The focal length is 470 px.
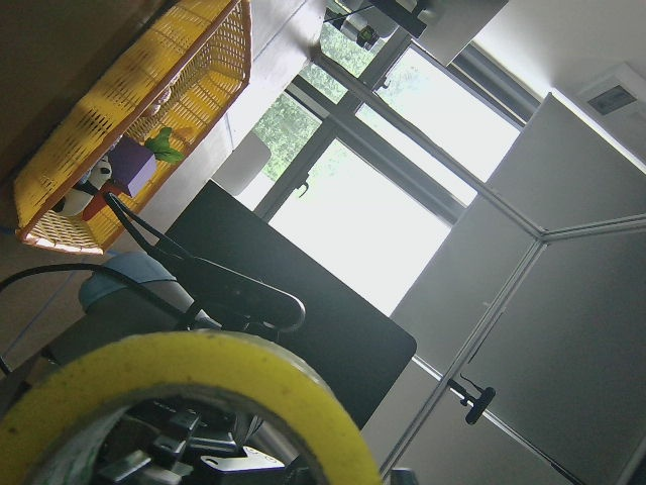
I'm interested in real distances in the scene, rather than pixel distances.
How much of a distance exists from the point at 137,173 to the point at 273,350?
614mm

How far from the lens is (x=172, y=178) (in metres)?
1.051

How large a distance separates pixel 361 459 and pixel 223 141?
1.173 metres

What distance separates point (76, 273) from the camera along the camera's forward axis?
0.923m

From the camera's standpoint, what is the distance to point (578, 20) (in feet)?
7.354

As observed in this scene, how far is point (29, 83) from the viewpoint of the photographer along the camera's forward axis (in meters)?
0.457

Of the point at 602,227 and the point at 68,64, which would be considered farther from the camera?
the point at 602,227

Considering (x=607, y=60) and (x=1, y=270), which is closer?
(x=1, y=270)

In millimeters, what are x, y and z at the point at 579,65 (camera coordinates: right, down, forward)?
(1378, -968, 2515)

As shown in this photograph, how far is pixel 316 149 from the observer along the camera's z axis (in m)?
2.932

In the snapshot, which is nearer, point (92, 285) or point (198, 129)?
point (92, 285)

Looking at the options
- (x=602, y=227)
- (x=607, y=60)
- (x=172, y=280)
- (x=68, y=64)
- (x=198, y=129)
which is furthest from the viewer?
(x=607, y=60)

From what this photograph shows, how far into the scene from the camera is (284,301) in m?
0.346

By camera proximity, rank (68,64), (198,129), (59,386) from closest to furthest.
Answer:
1. (59,386)
2. (68,64)
3. (198,129)

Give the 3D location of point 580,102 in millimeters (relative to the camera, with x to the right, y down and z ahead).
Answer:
(1521, -844, 2768)

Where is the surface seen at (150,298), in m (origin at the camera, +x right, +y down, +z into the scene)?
(-0.156, 0.048, 0.423)

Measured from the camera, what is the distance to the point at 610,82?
7.974 feet

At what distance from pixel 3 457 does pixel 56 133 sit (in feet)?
1.704

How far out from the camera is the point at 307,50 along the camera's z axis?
4.388ft

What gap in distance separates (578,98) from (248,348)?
3156mm

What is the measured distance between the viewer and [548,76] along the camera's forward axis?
9.120 feet

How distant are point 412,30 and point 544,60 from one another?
6.014 feet
